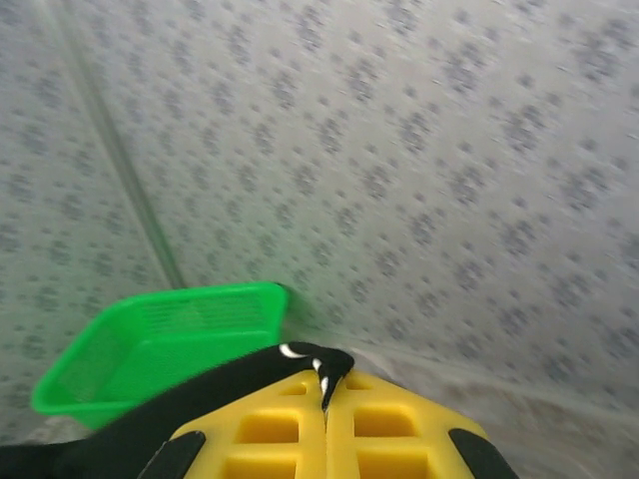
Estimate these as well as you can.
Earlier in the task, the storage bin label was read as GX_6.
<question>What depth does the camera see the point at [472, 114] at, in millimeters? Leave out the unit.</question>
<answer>411</answer>
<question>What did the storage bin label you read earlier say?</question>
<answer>The storage bin label said GX_6.</answer>
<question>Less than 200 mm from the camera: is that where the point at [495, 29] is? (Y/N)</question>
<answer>N</answer>
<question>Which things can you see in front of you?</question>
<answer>I can see a green plastic basket, a black piece of cloth with white marks, yellow gripper fingers and a patterned wall.</answer>
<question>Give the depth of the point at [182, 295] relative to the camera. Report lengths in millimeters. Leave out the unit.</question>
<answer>740</answer>
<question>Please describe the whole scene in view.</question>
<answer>Yellow gripper fingers at the bottom of the view are holding a black piece of fabric with white marks. A green plastic basket sits to the left, in front of a pale wall covered in a grey floral pattern. The image is somewhat blurry.</answer>
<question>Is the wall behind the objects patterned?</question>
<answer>Yes, it is.</answer>
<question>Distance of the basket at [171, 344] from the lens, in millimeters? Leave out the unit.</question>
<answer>761</answer>
